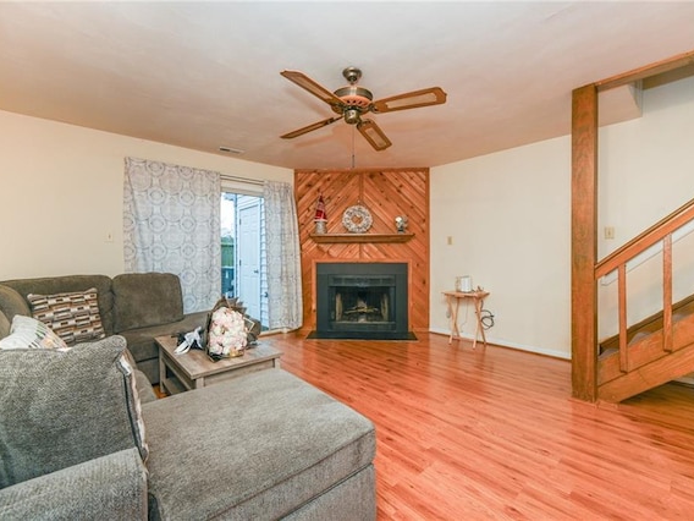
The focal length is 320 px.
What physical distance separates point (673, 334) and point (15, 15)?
171 inches

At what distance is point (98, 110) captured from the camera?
277cm

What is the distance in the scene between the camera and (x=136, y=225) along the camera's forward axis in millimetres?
3459

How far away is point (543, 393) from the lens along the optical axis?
264 centimetres

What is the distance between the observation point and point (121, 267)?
11.2 feet

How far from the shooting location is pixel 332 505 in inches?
47.5

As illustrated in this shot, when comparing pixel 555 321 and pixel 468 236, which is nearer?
pixel 555 321

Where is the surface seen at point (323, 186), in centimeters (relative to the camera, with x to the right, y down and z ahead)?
(-36, -112, 487)

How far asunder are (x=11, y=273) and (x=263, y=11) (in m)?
3.11

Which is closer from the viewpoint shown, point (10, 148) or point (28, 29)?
point (28, 29)

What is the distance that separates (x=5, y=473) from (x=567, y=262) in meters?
4.21

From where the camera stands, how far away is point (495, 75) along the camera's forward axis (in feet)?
7.35

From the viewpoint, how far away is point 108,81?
2.29 metres

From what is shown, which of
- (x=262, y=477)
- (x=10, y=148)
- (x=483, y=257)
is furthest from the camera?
(x=483, y=257)

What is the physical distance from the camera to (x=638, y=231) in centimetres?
304

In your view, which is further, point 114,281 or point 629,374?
point 114,281

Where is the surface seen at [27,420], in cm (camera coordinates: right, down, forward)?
(-80, 40, 81)

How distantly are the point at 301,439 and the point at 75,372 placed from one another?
734mm

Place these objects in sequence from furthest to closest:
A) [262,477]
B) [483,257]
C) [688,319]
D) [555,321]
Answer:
1. [483,257]
2. [555,321]
3. [688,319]
4. [262,477]

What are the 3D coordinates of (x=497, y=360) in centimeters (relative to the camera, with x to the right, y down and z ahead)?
(163, 107, 347)

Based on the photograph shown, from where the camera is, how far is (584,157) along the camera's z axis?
244 centimetres

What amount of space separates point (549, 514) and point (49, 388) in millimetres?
1954

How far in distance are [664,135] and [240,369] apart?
4.07 metres
